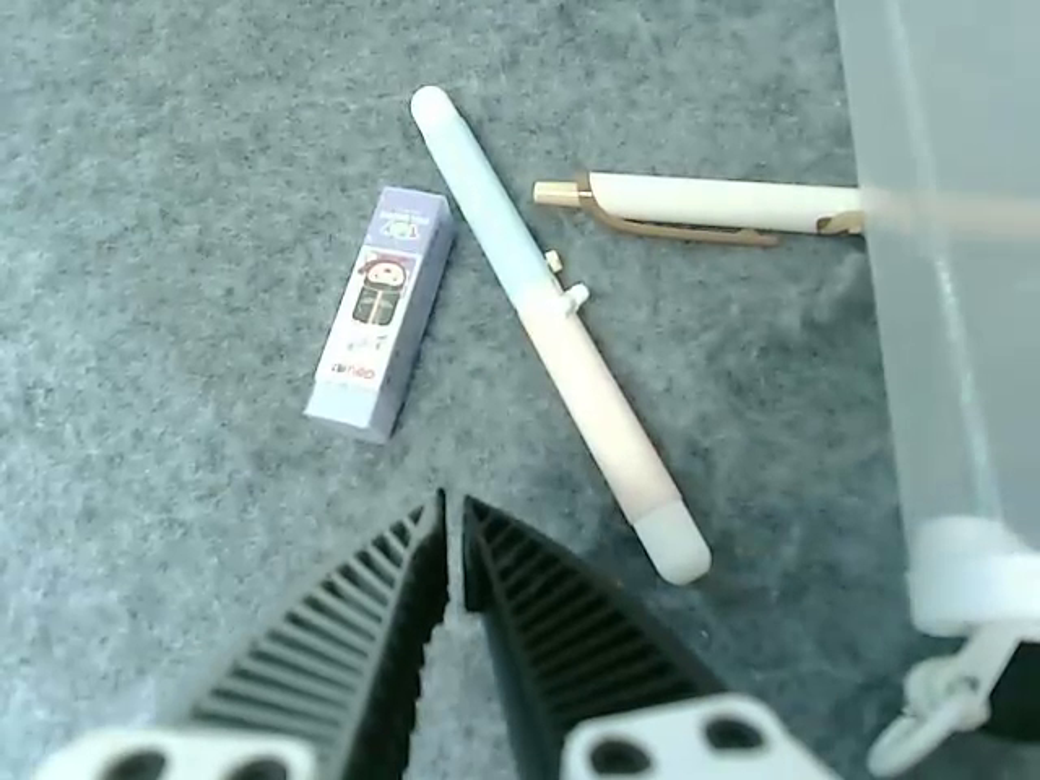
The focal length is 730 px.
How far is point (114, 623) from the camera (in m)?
0.17
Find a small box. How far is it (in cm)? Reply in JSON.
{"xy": [366, 361], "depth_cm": 16.0}
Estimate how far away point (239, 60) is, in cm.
19.9
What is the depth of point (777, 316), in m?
0.16
